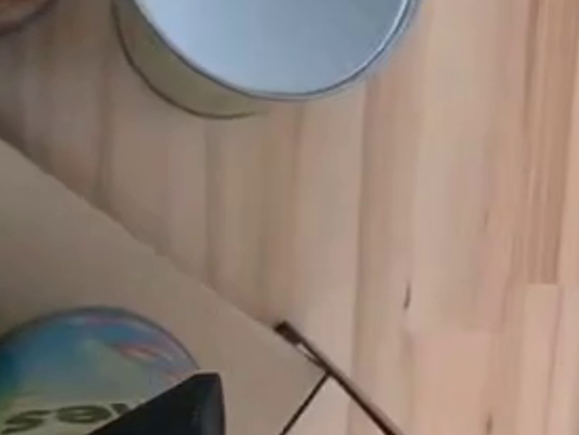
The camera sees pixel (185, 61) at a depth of 15.2 cm.
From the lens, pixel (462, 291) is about 27.9 cm away.
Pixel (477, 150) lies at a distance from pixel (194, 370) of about 14.9 cm.
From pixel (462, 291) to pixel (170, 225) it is 12.1 cm.
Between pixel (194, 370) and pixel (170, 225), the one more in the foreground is pixel (194, 370).
